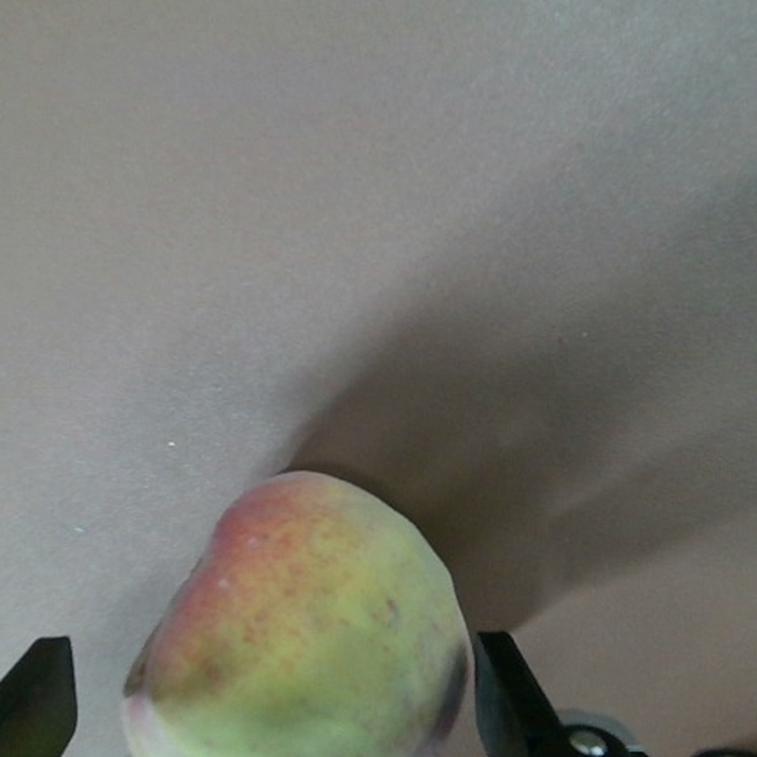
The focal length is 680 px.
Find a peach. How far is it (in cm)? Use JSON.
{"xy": [294, 687], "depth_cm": 12.2}
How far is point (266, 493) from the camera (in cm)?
14.7
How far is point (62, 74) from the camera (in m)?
0.169
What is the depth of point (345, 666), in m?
0.124
